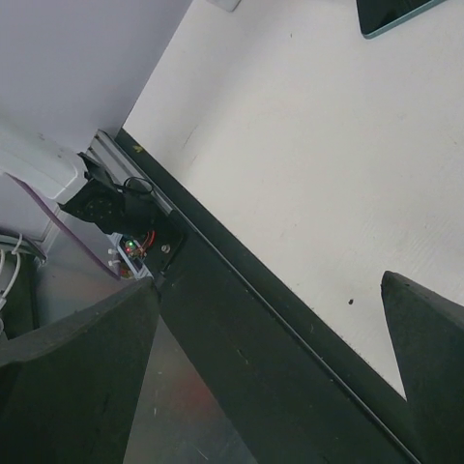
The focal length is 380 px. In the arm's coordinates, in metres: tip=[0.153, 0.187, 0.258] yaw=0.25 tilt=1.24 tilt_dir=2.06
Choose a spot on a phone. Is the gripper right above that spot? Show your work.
Phone: at (379, 14)
Spot straight below the gripper: (425, 318)
Error right in the picture ≈ -0.010 m
Error up in the picture ≈ 0.352 m
Picture right, in the arm's axes = (cos(yaw), sin(yaw)) = (cos(0.25), sin(0.25)) = (0.969, 0.247)
Picture up, in the arm's axes = (-sin(yaw), cos(yaw)) = (-0.247, 0.969)
Move = error right × picture right + error up × picture up = -0.010 × (0.969, 0.247) + 0.352 × (-0.247, 0.969) = (-0.097, 0.339) m
Goal = tip + move = (0.153, 0.187) + (-0.097, 0.339) = (0.056, 0.526) m
Distance to move = √((-0.097)² + 0.339²) = 0.353 m
Lined up (within 0.02 m)? 0.353 ≥ 0.02, so no
